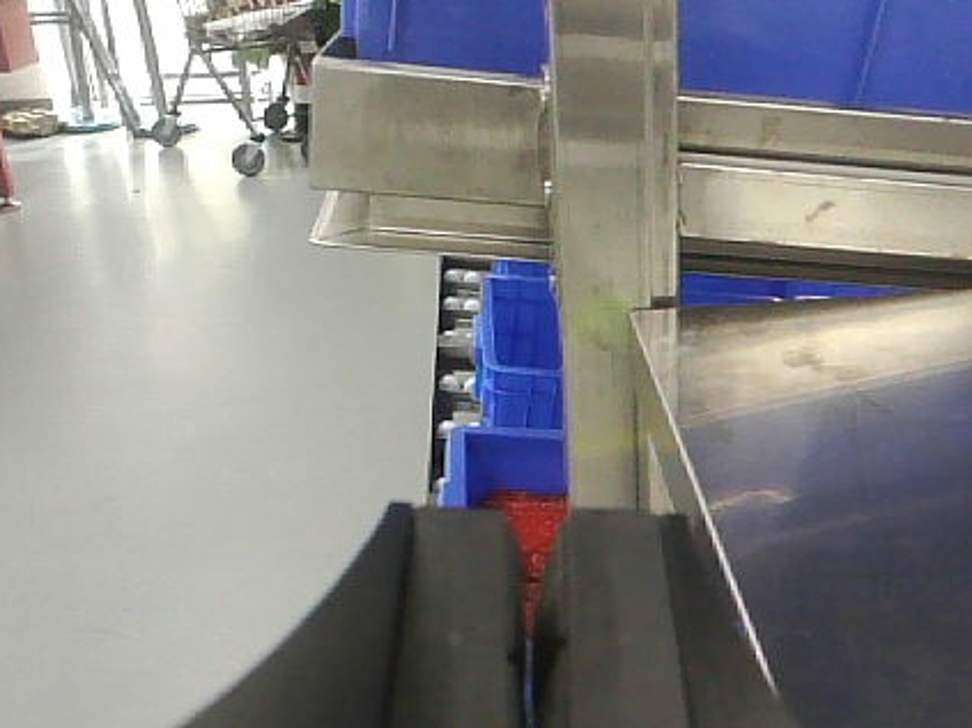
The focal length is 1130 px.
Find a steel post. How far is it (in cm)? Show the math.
Location: (610, 136)
Edge pixels: (552, 173), (676, 172)
Apparent span = √((676 - 552)² + (173 - 172)²) = 124 px
Actual span ≈ 6.1 cm
Distance = focal length · actual span / apparent span = 1130 · 6.1 / 124 = 55.6 cm
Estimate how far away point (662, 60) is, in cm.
53.1
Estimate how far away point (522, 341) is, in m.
1.325
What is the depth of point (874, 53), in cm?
67.5
